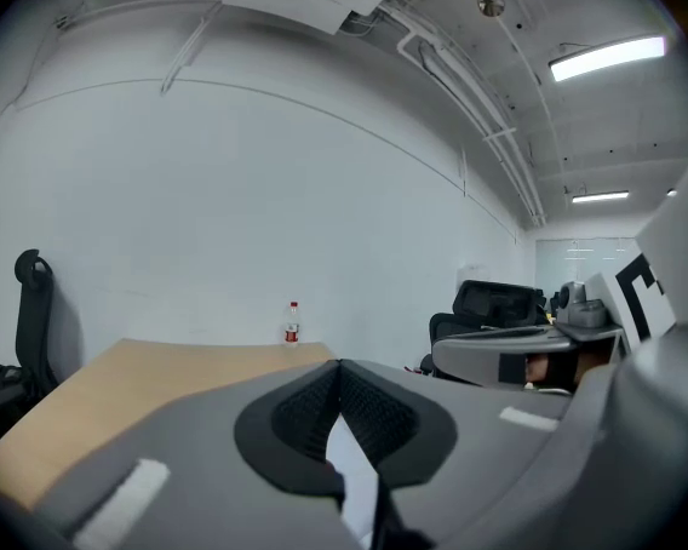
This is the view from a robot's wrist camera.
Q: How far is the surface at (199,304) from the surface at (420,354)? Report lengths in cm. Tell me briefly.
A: About 155 cm.
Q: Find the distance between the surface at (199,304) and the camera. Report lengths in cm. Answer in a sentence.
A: It's roughly 67 cm from the lens.
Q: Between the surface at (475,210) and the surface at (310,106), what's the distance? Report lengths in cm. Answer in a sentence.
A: My estimate is 200 cm.
